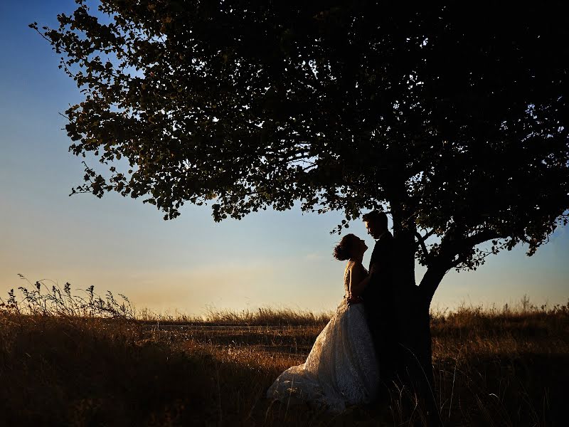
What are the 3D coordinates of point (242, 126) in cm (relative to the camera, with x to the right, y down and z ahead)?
(-83, -175, 984)

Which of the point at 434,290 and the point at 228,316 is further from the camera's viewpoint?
the point at 228,316

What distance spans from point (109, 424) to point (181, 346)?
3834 millimetres

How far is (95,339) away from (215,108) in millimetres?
4970

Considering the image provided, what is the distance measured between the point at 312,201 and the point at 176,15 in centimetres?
520

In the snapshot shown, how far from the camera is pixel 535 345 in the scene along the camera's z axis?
539 inches

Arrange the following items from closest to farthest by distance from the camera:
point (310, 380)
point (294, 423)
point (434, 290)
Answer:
point (294, 423)
point (310, 380)
point (434, 290)

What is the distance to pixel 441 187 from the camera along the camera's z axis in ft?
30.2

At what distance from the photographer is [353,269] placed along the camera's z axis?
30.1 ft

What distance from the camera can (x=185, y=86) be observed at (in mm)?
9750

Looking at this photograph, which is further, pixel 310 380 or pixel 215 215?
pixel 215 215

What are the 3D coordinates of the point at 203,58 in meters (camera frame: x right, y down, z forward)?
(-1.58, -3.00, 9.54)

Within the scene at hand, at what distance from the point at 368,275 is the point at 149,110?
5.39 meters

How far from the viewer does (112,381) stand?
6926 millimetres

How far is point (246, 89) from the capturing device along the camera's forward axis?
32.3 feet

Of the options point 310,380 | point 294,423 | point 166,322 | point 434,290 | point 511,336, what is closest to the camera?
point 294,423

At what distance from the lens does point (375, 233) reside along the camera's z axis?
9.54 m

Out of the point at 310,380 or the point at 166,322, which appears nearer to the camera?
the point at 310,380

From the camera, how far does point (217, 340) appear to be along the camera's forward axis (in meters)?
15.2

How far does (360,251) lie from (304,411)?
3094mm

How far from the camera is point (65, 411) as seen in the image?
5988mm

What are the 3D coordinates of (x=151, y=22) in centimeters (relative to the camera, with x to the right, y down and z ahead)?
(-268, -384, 988)

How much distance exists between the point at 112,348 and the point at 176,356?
104 centimetres
